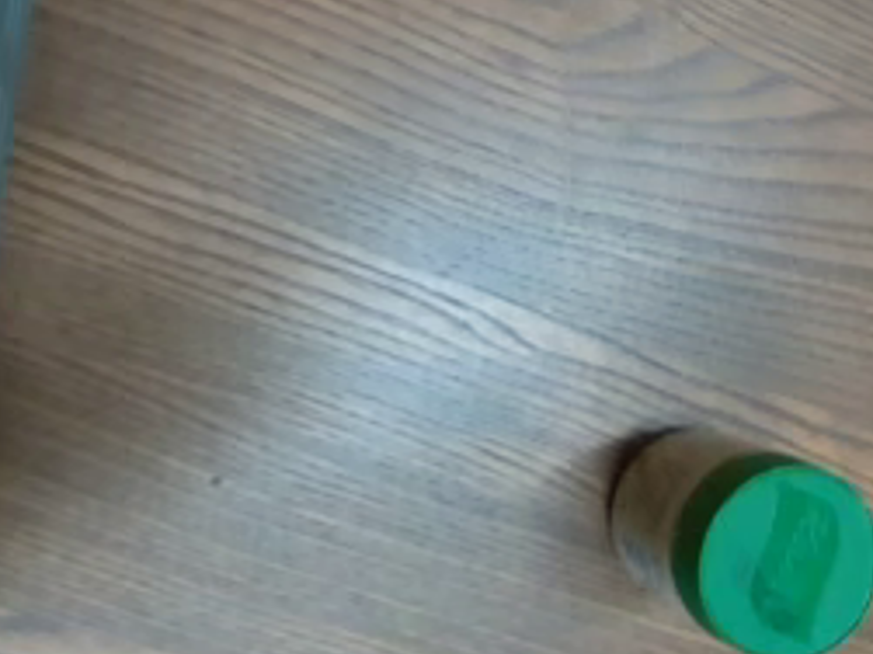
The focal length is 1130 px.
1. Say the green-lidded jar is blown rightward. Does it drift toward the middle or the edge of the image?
the edge
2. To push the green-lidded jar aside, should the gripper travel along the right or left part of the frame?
right
